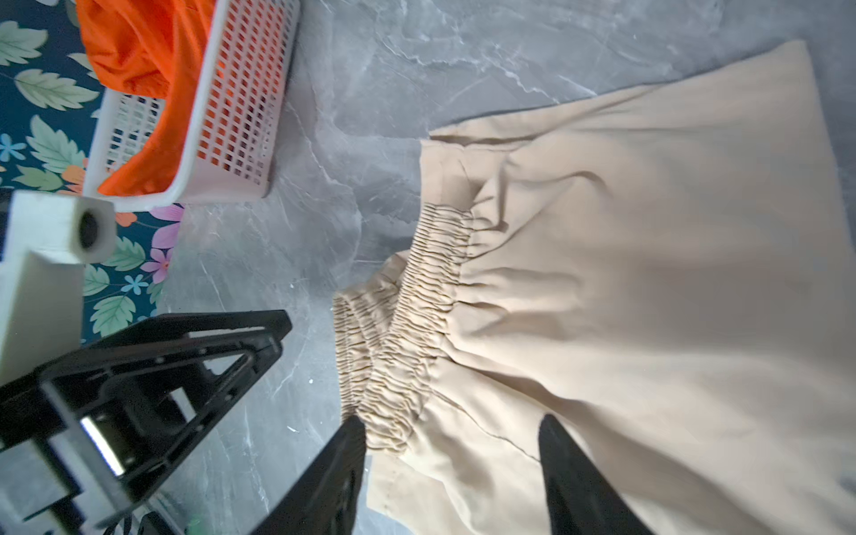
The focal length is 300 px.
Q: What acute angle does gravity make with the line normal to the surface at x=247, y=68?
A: About 72 degrees
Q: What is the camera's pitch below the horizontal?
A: About 60 degrees
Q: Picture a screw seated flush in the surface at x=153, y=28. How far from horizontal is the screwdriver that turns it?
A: About 10 degrees
